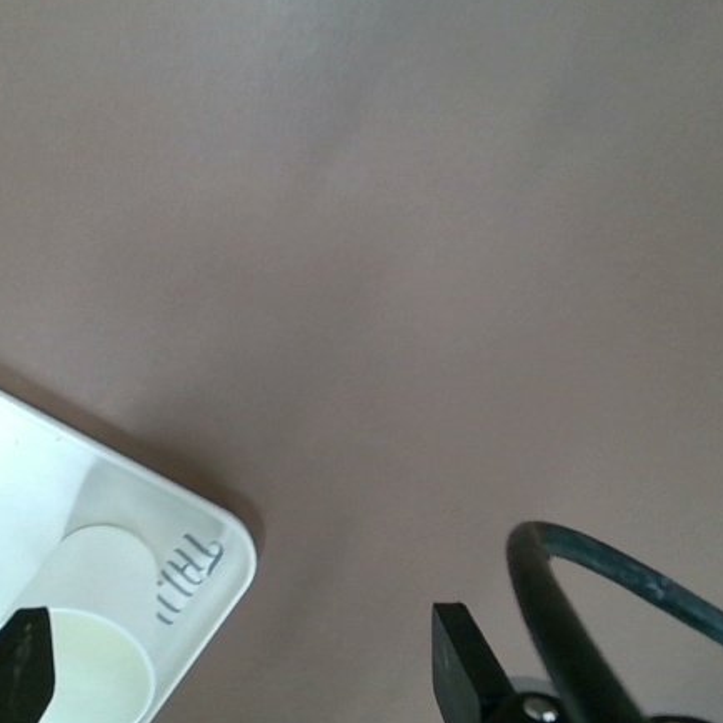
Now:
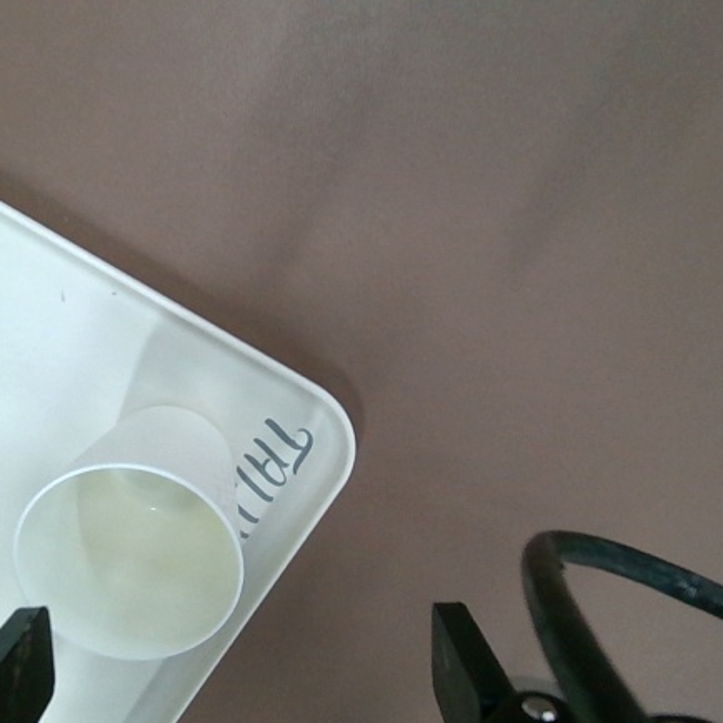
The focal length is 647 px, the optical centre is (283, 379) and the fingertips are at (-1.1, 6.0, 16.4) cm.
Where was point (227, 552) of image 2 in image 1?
[140, 664]
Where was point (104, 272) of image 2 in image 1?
[49, 426]
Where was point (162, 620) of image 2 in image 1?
[90, 712]
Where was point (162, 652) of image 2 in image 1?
out of view
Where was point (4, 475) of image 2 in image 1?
out of view
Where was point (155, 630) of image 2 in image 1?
[85, 722]
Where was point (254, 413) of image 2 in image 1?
[175, 529]
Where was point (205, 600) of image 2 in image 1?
[125, 699]
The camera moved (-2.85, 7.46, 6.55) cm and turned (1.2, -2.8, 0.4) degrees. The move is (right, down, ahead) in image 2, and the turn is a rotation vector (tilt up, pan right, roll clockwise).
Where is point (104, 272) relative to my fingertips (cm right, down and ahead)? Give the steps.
Same point in image 1: (49, 426)
Lens distortion: small
Corrected for the turn = (49, 426) rotated by (-1.2, 2.8, -0.4) degrees = (84, 440)
Parallax in y = 440 - 272 = 168 px
Pixels from centre = 440 - 379 = 61 px
Depth = (focal length * move down - pixels from centre * move ahead) / parallax = (647 * 7.46 - 61 * 6.55) / 168 = (4826.62 - 399.55) / 168 = 4427.07 / 168 = 26.4 cm
Right of the camera = (x - centre x) * depth / focal length = (104 - 283) * 26.4 / 647 = -7.3 cm
Down from the camera = (y - centre y) * depth / focal length = (272 - 379) * 26.4 / 647 = -4.4 cm
From the fingertips = (right, down, depth) - fingertips = (-7.3, -4.4, 26.4) - (-1.1, 6.0, 16.4) = (-6.2, -10.4, 10.0) cm
Would the fingertips close on that exact spot? no
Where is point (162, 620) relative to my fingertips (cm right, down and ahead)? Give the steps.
Same point in image 1: (90, 712)
Lens distortion: small
Corrected for the turn = (90, 712) rotated by (-1.2, 2.8, -0.4) degrees = (124, 726)
Parallax in y = 726 - 620 = 106 px
Pixels from centre = 726 - 379 = 347 px
Depth = (focal length * move down - pixels from centre * move ahead) / parallax = (647 * 7.46 - 347 * 6.55) / 106 = (4826.62 - 2272.85) / 106 = 2553.77 / 106 = 24.1 cm
Right of the camera = (x - centre x) * depth / focal length = (162 - 283) * 24.1 / 647 = -4.5 cm
Down from the camera = (y - centre y) * depth / focal length = (620 - 379) * 24.1 / 647 = 9.0 cm
From the fingertips = (right, down, depth) - fingertips = (-4.5, 9.0, 24.1) - (-1.1, 6.0, 16.4) = (-3.4, 3.0, 7.7) cm
Would the fingertips close on that exact spot? no
